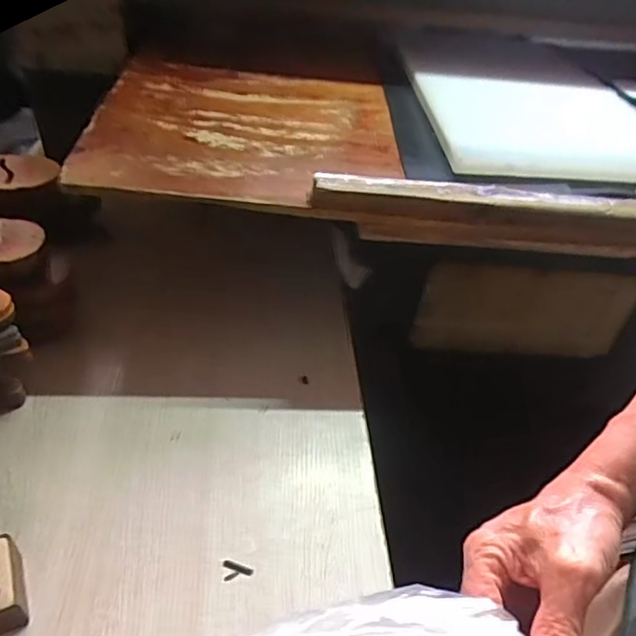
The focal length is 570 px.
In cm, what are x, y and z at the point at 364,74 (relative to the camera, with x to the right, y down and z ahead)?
(9.8, -50.9, 118.9)

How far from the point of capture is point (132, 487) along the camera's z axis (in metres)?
0.56

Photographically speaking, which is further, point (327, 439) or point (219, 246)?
point (219, 246)

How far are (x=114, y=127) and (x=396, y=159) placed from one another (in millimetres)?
355

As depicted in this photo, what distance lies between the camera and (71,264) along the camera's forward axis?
852 mm

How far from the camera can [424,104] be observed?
86.8 cm

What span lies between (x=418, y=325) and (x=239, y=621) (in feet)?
2.78

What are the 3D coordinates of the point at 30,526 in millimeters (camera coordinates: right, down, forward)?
(-264, 192, 523)

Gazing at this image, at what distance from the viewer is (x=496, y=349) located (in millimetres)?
1316

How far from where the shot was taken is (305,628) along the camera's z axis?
0.28 m

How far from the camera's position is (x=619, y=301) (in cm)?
125.4

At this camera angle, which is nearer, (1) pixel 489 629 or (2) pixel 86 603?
(1) pixel 489 629

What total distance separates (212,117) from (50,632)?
0.60 meters

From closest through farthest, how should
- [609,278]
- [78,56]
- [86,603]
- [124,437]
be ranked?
[86,603]
[124,437]
[78,56]
[609,278]

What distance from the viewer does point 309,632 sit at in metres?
0.27

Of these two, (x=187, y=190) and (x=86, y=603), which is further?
(x=187, y=190)

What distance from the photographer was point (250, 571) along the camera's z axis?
507 mm

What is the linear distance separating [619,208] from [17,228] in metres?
0.68

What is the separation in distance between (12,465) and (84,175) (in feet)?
1.01

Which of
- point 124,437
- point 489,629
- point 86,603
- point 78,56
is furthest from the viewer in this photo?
point 78,56

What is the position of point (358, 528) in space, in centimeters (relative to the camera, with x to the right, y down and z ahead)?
(3.9, 20.1, 54.3)

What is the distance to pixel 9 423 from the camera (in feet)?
2.00

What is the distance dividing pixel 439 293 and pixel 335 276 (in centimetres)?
29.2
